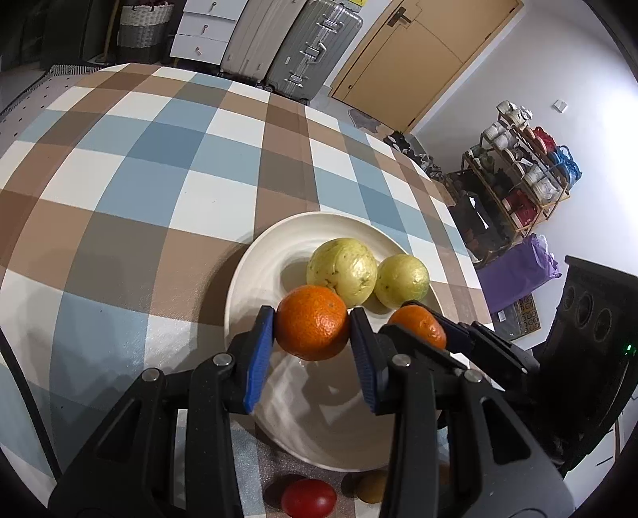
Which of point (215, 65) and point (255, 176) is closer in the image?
point (255, 176)

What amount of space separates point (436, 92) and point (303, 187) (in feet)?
8.05

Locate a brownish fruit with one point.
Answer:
[371, 487]

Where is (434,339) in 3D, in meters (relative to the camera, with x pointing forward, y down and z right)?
(0.119, 0.050, 0.069)

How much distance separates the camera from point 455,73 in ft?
5.15

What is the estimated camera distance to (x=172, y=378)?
0.07m

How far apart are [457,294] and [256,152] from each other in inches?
12.52

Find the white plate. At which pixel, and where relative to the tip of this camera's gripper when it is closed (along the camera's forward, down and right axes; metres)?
(255, 275), offset (0.023, -0.018, -0.036)

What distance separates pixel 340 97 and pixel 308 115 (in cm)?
191.6

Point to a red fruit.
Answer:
[309, 498]

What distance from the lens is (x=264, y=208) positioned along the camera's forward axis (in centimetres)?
20.8

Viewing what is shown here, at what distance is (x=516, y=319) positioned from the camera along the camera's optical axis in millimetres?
1030

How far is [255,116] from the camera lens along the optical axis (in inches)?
11.17

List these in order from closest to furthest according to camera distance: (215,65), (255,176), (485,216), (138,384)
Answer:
(138,384), (255,176), (485,216), (215,65)

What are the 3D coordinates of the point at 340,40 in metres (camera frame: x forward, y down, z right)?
(1.035, -1.215, 0.166)

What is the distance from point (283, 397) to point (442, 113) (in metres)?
2.63

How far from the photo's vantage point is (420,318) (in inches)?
4.95

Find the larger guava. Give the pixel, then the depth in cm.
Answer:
(342, 271), 14.8 cm

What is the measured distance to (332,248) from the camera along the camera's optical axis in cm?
15.6

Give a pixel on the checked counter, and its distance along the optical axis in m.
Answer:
(120, 191), 0.144 m

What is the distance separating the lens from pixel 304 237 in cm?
19.2

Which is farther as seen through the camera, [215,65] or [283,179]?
[215,65]

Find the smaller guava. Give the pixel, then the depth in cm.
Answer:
(402, 281), 17.9 cm
